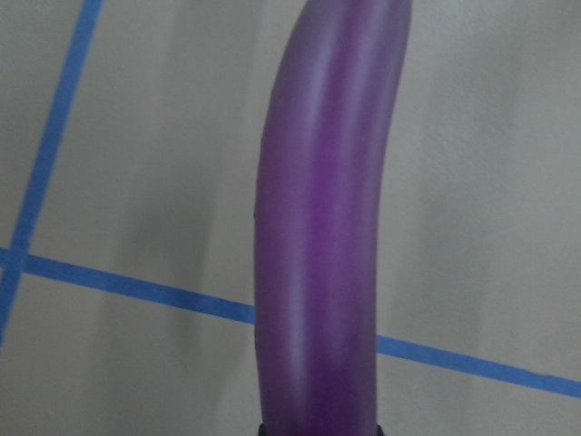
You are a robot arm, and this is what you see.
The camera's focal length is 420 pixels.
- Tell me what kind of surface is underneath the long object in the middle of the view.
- a pale surface with blue lines
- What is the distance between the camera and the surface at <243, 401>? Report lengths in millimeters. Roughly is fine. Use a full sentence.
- In this image, the depth of the surface at <243, 401> is roughly 229 mm.
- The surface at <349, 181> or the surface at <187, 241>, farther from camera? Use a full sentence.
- Of the two, the surface at <349, 181> and the surface at <187, 241>, the farther is the surface at <187, 241>.
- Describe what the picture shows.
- A long, glossy purple eggplant is seen up close over a pale grey surface marked with blue lines.
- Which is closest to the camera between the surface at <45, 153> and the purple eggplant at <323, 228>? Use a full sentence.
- In the comparison between the surface at <45, 153> and the purple eggplant at <323, 228>, the closer to the camera is the purple eggplant at <323, 228>.
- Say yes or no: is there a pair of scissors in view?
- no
